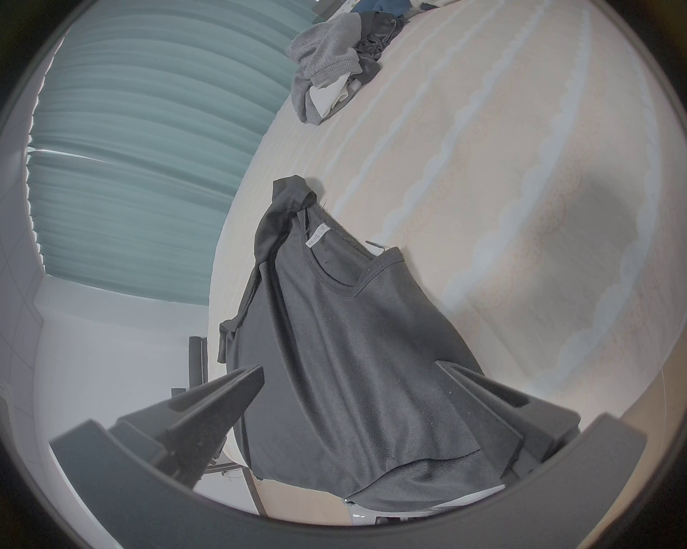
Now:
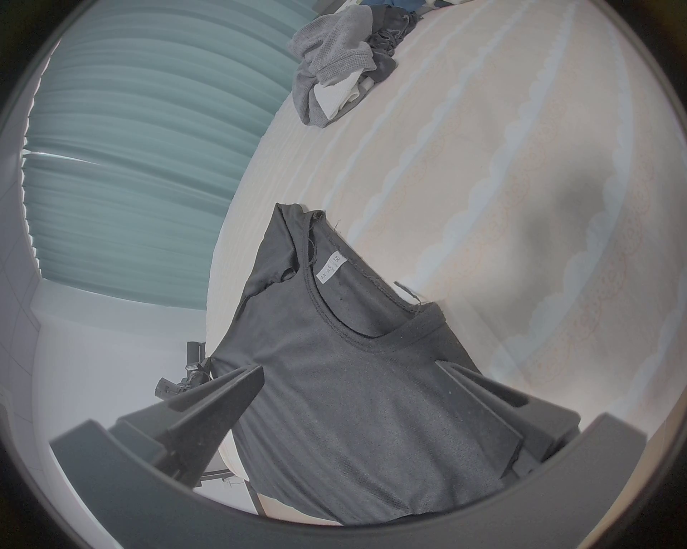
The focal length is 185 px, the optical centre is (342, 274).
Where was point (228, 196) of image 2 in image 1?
[230, 192]
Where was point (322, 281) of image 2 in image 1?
[309, 246]
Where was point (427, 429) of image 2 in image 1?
[393, 363]
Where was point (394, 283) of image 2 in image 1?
[365, 242]
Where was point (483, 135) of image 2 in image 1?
[438, 121]
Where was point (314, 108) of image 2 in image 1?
[310, 107]
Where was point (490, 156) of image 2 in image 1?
[441, 136]
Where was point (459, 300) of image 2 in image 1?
[413, 246]
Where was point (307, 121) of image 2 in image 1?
[304, 120]
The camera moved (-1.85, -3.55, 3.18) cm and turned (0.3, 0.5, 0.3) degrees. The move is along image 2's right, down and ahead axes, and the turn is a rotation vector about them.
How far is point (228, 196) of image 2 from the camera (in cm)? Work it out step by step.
Match in image 1: (230, 192)
Lens distortion: too large to triangulate
Depth ≈ 133.8 cm
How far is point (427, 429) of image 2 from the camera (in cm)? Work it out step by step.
Match in image 1: (393, 363)
Lens distortion: too large to triangulate
Depth ≈ 9.1 cm
